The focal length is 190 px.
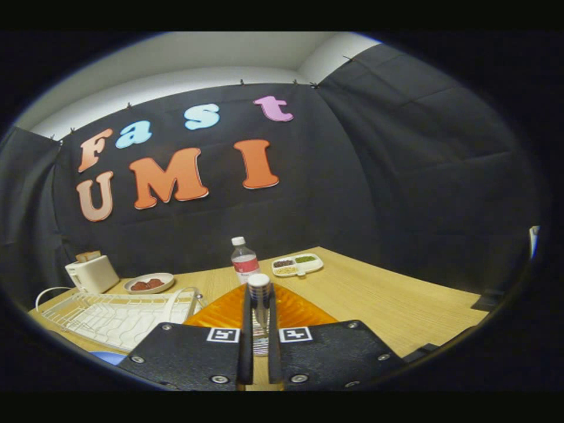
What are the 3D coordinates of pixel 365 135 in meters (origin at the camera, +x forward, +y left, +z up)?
(0.833, -0.432, 0.434)

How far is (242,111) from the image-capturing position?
81.0 centimetres

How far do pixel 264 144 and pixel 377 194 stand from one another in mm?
608

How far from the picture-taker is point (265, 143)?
0.830 metres

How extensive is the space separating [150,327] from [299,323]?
382 mm

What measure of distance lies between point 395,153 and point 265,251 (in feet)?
2.564

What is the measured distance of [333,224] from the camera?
0.880m

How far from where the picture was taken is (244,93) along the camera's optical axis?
819mm

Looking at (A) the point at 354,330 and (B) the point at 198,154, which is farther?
(B) the point at 198,154

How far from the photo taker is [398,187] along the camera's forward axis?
2.506ft

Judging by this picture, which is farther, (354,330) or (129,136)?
(129,136)

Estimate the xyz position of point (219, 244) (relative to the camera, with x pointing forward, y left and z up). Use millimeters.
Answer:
(756, 257, -158)

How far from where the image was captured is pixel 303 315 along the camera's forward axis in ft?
0.294

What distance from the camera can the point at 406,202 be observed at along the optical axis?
2.438ft

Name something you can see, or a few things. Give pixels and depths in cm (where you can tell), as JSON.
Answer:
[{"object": "wooden table", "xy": [402, 305], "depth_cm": 27.6}, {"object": "white toaster", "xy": [92, 273]}, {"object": "metal spoon", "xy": [259, 311]}, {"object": "water bottle", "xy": [244, 261]}, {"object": "orange ribbed plate", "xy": [305, 311]}, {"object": "white wire dish rack", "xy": [120, 318]}]

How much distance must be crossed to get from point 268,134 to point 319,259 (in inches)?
26.21

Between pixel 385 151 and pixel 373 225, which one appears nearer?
pixel 385 151

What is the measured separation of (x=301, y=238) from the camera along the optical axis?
2.806ft
